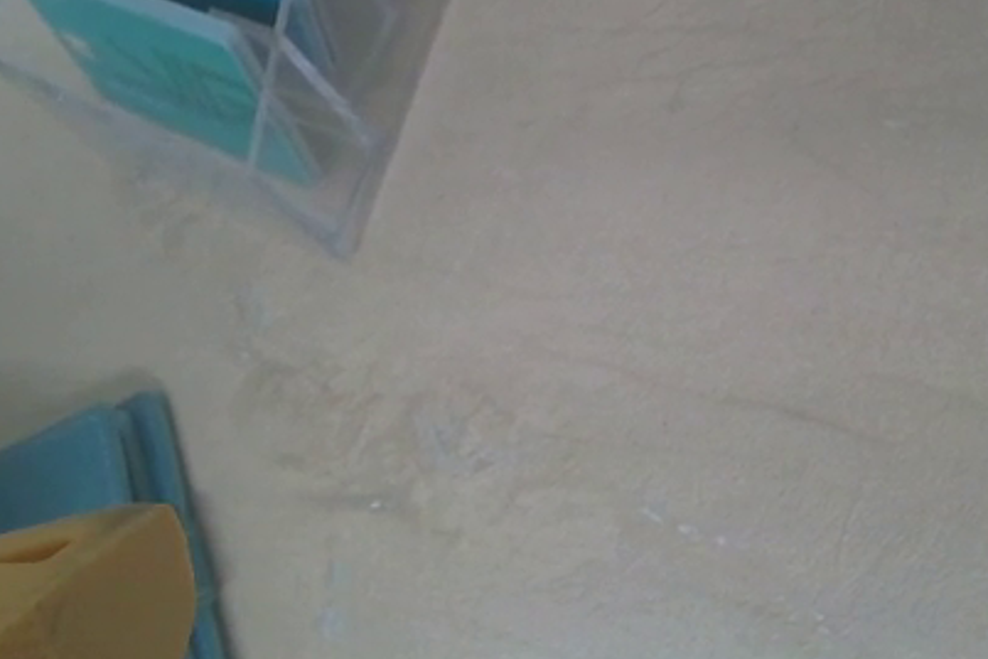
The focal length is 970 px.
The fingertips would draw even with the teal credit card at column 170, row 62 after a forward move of seventeen centimetres.
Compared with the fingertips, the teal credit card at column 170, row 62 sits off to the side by twelve centimetres to the left.
